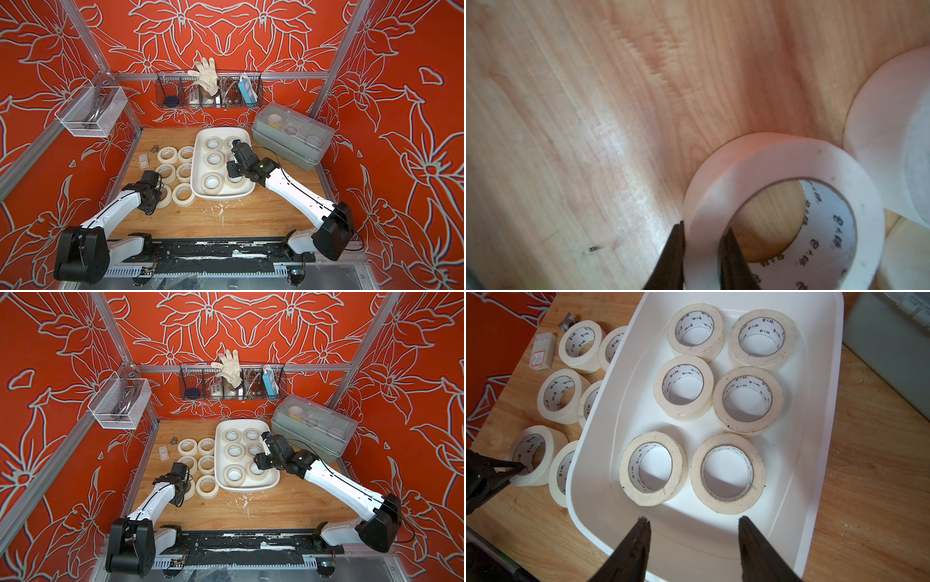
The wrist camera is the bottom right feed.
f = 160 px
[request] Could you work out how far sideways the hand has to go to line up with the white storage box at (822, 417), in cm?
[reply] 15.8cm right, roughly.
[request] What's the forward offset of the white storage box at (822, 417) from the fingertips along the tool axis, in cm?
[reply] Something like 12.6cm.
